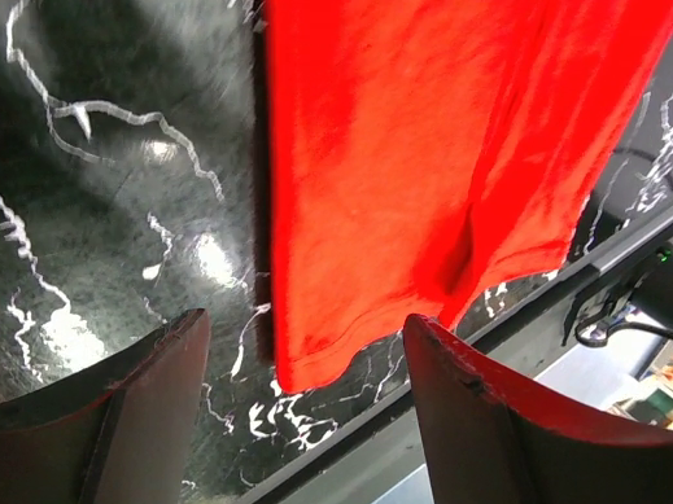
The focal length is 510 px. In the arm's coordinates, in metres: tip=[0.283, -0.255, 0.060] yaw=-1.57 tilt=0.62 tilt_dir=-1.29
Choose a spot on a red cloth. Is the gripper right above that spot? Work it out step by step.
Red cloth: at (458, 82)
Spot straight below the gripper: (229, 235)
Gap right in the image ≈ 0.095 m
Gap up in the image ≈ 0.039 m
Image right, in the arm's axes = (cos(yaw), sin(yaw)) = (cos(-1.57), sin(-1.57)) = (0.001, -1.000)
Image up, in the arm's axes = (-sin(yaw), cos(yaw)) = (1.000, 0.001)
Move = gap right · image right + gap up · image up = 0.095 · (0.001, -1.000) + 0.039 · (1.000, 0.001) = (0.039, -0.095) m
Goal = tip + move = (0.283, -0.255) + (0.039, -0.095) = (0.322, -0.350) m
Distance to move = √(0.039² + (-0.095)²) = 0.103 m
Lined up (within 0.02 m)? 0.103 ≥ 0.02, so no
